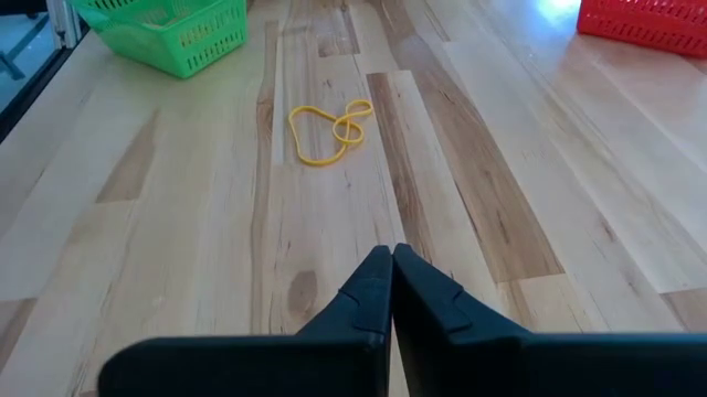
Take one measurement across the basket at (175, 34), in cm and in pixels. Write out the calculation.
Real span ≈ 14.8 cm
Edges: (102, 39), (246, 39)
Apparent span = 246 - 102 = 144 px
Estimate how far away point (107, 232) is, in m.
0.236
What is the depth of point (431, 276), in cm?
8.1
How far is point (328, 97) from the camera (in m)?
0.325
